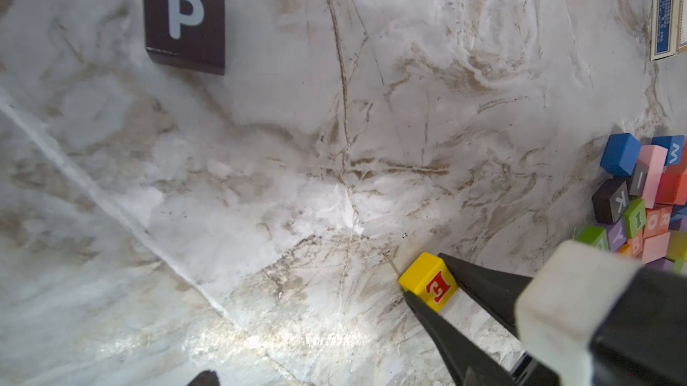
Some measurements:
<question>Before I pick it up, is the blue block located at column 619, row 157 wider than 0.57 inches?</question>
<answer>yes</answer>
